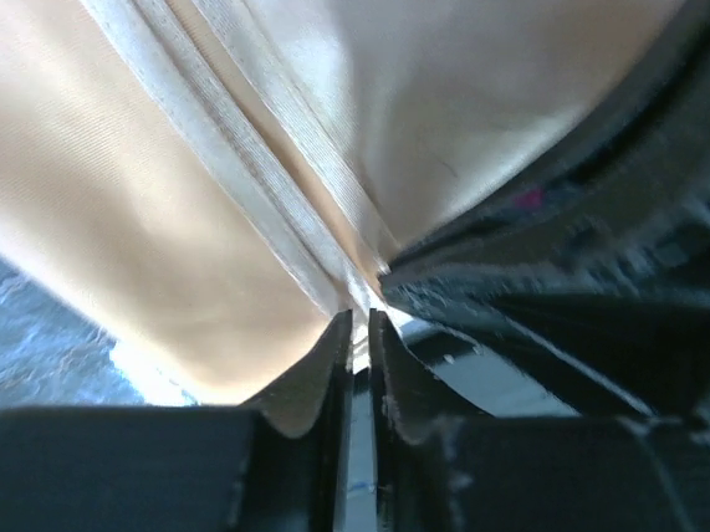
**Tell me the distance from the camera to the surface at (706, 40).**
6.4 cm.

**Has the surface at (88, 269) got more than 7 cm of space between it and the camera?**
Yes.

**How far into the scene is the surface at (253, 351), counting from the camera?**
15.4 cm.

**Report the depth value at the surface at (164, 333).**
14.4 cm.

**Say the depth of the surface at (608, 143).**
8.3 cm.

